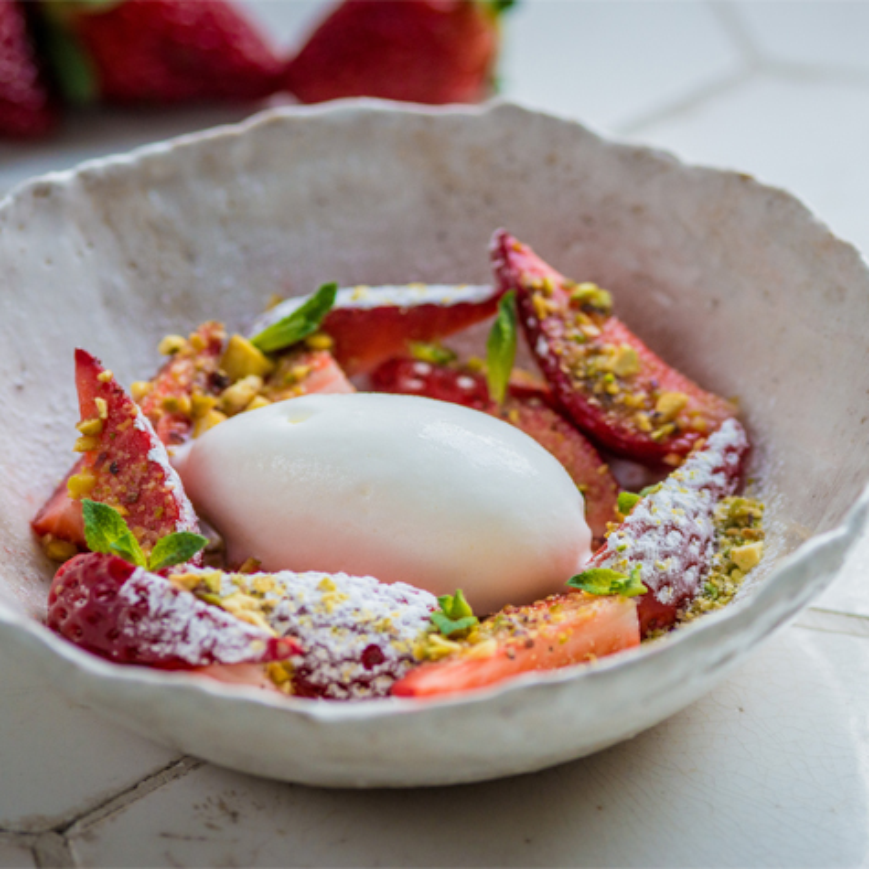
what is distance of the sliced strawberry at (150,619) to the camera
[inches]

8 inches.

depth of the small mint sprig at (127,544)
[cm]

22 centimetres.

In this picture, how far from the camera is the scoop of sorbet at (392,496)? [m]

0.24 metres.

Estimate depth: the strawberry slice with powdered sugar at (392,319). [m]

0.28 metres.

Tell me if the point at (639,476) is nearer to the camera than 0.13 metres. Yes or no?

No.

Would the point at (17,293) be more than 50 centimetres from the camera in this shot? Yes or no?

No.

